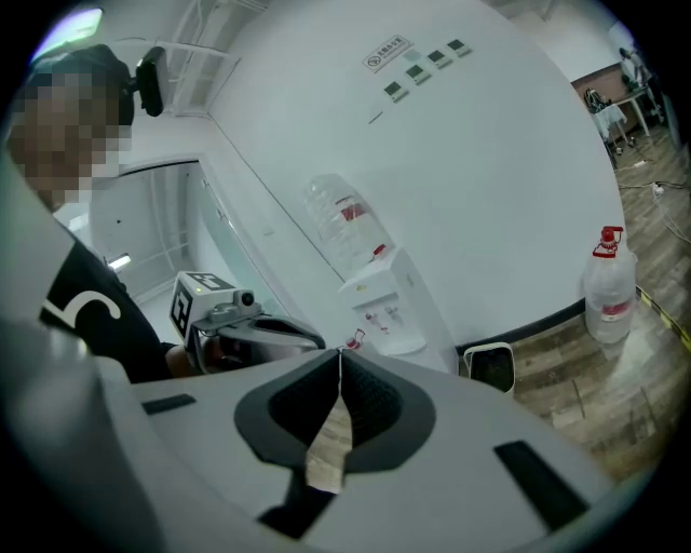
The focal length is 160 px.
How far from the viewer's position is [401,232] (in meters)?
0.78

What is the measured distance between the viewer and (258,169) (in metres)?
1.00

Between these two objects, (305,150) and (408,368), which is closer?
(408,368)

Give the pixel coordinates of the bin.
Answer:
(492, 366)

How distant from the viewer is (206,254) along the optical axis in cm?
201.9

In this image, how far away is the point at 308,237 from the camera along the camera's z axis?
104.9 centimetres

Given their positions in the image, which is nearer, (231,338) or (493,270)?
(231,338)

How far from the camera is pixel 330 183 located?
0.65 metres

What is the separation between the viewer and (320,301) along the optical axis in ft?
3.97

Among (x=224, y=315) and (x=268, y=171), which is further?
(x=268, y=171)

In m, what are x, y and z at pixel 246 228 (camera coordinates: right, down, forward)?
(-0.702, -0.322, 1.042)

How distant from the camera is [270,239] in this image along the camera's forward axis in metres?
1.15

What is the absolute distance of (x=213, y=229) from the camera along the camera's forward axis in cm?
142.8

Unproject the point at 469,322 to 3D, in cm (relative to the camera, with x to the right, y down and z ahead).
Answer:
(72.1, 28.4, 79.5)

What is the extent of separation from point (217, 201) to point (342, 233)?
104.5cm

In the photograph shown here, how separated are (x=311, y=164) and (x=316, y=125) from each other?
22.5 cm

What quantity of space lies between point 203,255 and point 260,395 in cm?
307.0

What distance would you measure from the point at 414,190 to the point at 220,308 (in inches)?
31.59
